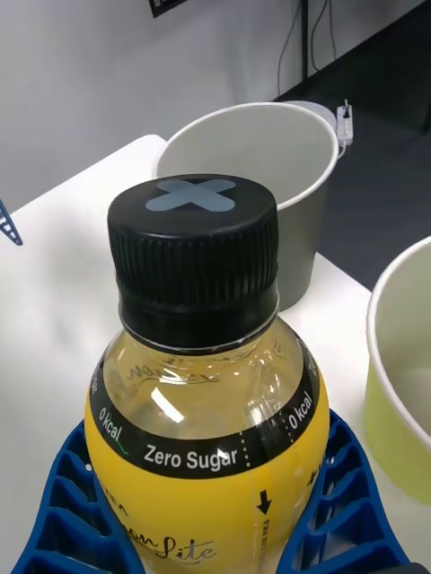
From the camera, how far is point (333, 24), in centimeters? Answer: The camera is 212.0cm from point (333, 24).
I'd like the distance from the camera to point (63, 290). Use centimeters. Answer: Depth: 65.1cm.
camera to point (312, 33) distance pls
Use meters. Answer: Depth: 2.070m.
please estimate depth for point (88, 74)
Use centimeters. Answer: 148.3cm or so.
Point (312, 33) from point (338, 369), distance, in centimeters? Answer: Close to 232.8cm.
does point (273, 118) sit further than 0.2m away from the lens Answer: yes
